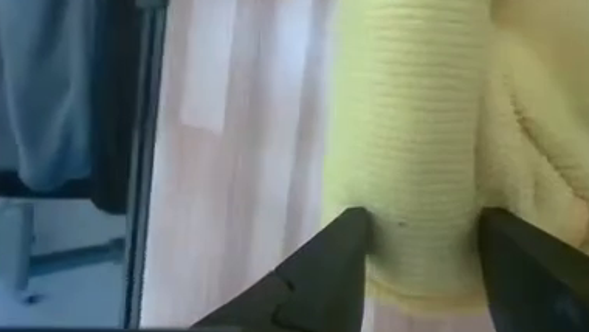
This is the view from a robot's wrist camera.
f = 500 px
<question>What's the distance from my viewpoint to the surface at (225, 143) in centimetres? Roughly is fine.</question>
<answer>21</answer>
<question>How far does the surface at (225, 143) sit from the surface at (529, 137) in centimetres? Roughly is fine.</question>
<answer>13</answer>
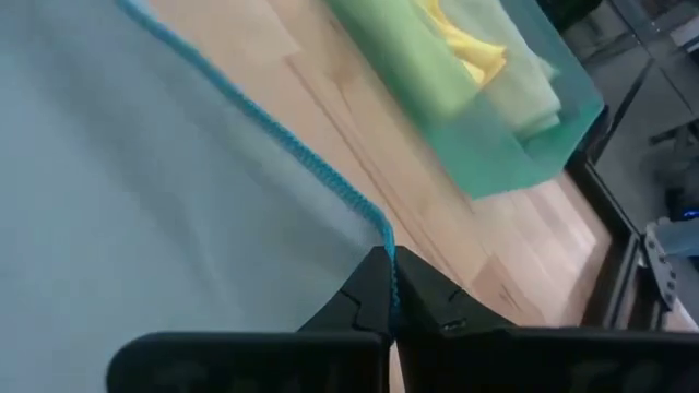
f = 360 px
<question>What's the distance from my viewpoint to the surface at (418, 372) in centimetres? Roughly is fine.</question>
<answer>7</answer>
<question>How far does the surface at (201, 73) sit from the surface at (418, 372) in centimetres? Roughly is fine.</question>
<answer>21</answer>
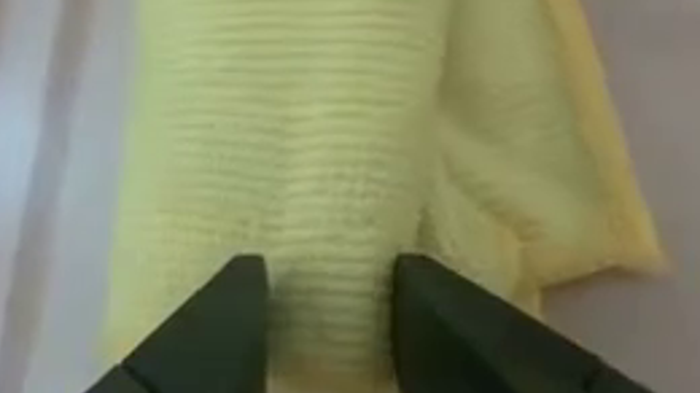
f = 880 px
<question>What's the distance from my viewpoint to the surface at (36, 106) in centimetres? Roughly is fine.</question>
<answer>18</answer>
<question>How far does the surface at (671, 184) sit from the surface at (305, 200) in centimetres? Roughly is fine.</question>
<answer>5</answer>
